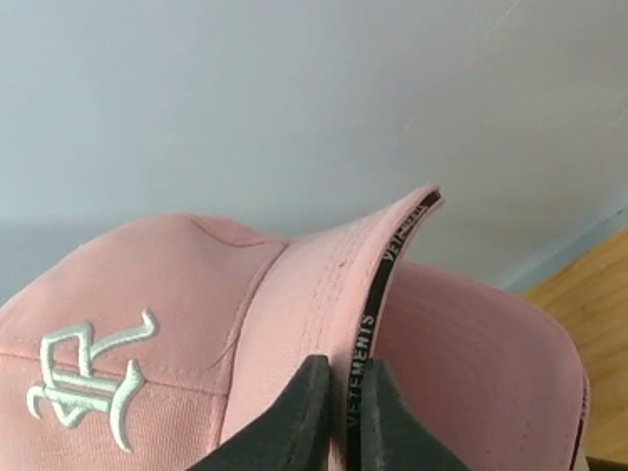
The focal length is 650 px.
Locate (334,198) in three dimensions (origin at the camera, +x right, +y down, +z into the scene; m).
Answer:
(0.021, -0.036, 0.658)

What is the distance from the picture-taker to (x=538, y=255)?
2.334ft

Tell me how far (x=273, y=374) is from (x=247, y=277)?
6.2 centimetres

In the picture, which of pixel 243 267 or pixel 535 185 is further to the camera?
pixel 535 185

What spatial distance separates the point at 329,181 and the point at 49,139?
0.830ft

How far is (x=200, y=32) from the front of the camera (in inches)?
19.73

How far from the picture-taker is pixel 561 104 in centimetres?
53.0

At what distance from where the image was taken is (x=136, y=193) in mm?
672

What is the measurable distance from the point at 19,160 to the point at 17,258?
19.4 cm

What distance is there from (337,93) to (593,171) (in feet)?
0.84

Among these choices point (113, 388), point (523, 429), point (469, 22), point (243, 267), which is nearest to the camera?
point (523, 429)

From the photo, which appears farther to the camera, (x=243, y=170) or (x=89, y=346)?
(x=243, y=170)

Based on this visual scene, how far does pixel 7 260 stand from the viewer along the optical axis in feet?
2.61

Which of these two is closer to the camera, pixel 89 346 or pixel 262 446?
pixel 262 446

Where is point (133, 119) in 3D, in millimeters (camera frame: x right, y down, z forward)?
(-153, -98, 584)

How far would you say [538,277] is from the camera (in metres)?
0.71

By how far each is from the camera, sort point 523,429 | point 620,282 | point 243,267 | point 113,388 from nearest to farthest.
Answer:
point 523,429 → point 113,388 → point 243,267 → point 620,282

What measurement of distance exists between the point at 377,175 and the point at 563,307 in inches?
9.51

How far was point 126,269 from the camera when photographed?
24.1cm

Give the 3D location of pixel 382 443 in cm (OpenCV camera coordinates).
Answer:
(1.0, 3.0, 9.2)

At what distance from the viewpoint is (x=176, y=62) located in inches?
20.71

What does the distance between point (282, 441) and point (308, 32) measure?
43.6cm

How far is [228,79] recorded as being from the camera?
1.760 ft
